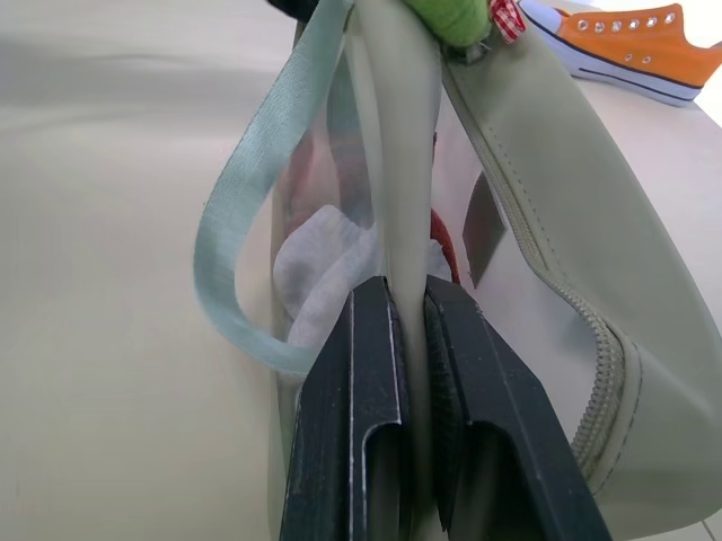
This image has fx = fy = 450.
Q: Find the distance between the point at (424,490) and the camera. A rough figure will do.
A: Roughly 3 inches from the viewpoint.
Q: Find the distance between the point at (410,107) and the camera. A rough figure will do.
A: Roughly 4 inches from the viewpoint.
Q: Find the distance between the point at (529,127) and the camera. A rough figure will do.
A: Roughly 5 inches from the viewpoint.
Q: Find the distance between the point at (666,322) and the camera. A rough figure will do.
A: Roughly 4 inches from the viewpoint.
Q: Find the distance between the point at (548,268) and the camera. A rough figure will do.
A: Roughly 4 inches from the viewpoint.
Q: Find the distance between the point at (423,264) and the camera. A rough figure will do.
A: Roughly 3 inches from the viewpoint.
